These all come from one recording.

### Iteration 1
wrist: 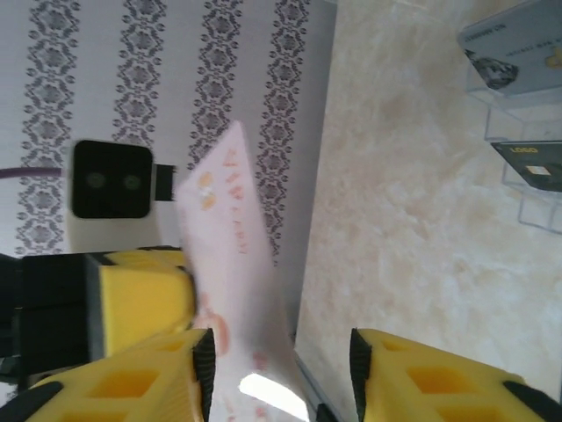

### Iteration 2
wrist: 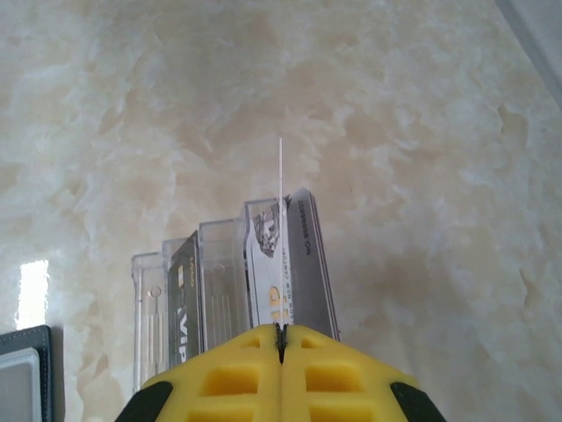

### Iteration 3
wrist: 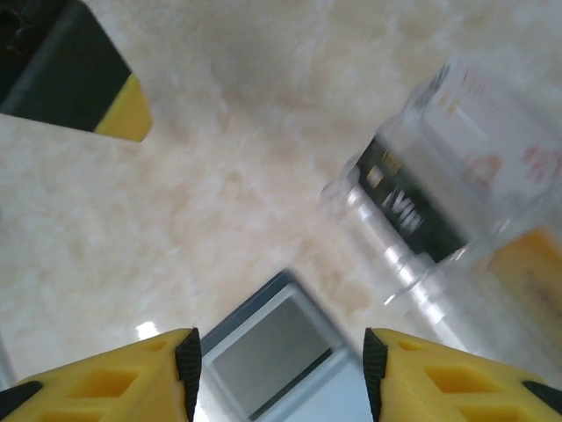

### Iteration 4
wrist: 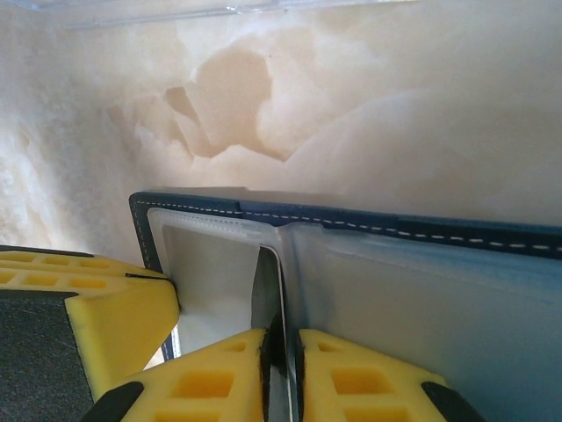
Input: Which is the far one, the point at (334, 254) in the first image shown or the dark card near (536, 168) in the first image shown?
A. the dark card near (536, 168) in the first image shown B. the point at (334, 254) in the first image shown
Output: B. the point at (334, 254) in the first image shown
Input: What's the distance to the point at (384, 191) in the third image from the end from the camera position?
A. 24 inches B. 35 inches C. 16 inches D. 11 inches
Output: D. 11 inches
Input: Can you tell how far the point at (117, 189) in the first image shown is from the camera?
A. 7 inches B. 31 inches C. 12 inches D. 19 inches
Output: A. 7 inches
